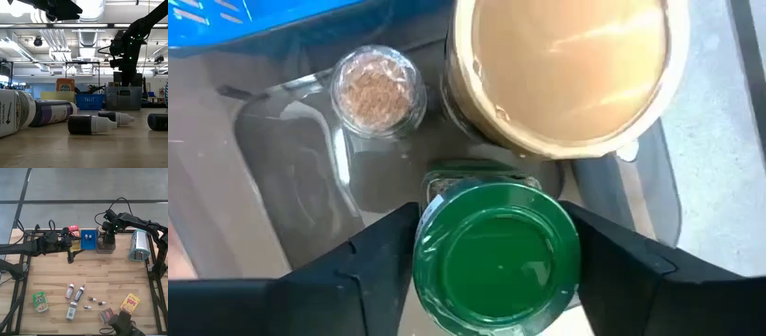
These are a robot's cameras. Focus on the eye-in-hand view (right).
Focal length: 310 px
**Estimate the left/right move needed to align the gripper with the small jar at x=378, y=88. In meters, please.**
Left: 0.045 m

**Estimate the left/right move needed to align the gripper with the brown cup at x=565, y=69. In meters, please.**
Right: 0.013 m

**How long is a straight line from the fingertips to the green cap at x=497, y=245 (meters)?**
0.033 m

